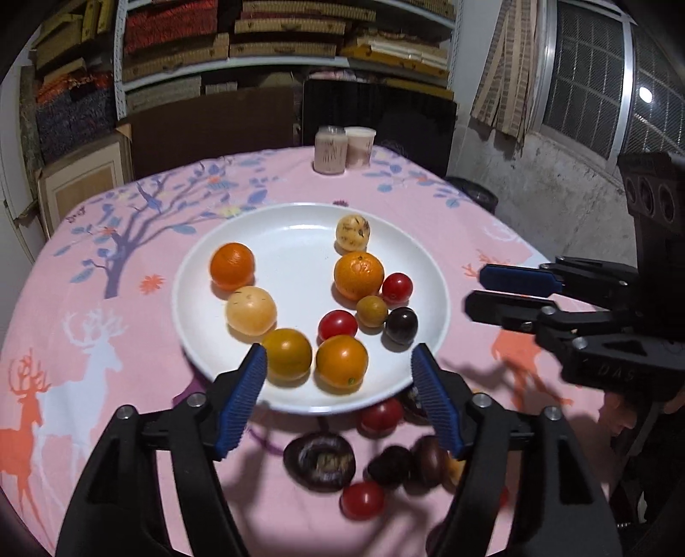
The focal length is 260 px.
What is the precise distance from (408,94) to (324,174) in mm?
1141

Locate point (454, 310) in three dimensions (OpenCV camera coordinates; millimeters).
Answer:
(126, 30, 265)

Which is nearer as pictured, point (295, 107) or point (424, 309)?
point (424, 309)

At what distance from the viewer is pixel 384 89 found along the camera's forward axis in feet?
3.613

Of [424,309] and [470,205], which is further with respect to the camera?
[470,205]

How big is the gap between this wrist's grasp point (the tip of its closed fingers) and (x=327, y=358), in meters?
0.047

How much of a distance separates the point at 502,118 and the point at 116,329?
5.583 ft

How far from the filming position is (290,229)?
319mm

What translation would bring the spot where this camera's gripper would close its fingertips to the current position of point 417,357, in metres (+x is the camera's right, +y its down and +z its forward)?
(0.034, -0.003, -0.025)

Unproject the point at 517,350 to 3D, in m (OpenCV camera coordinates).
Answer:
(0.192, 0.073, 0.227)

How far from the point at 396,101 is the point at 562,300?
135.2 cm

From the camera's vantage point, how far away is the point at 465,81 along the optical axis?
1.214 meters

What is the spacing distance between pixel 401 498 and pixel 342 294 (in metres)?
0.183

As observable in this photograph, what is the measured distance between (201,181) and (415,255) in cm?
42.9

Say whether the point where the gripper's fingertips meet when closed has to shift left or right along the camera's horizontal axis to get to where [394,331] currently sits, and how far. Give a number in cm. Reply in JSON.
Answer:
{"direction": "right", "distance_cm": 4.5}

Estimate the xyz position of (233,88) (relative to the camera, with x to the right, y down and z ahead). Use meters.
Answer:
(-0.519, -0.957, 0.962)

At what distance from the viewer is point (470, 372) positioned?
210 mm

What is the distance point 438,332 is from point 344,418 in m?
0.101

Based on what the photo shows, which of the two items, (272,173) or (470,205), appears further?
(272,173)

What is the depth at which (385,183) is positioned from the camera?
49.3cm

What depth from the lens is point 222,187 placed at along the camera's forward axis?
0.430m

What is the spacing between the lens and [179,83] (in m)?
0.807

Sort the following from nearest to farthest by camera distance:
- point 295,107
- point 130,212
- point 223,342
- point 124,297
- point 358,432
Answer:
point 358,432 < point 223,342 < point 124,297 < point 130,212 < point 295,107

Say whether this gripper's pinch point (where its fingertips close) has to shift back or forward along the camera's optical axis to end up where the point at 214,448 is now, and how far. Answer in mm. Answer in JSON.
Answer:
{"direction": "back", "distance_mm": 75}

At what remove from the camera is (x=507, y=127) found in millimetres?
1016

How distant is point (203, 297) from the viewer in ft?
0.745

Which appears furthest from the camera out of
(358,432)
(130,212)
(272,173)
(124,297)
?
(272,173)
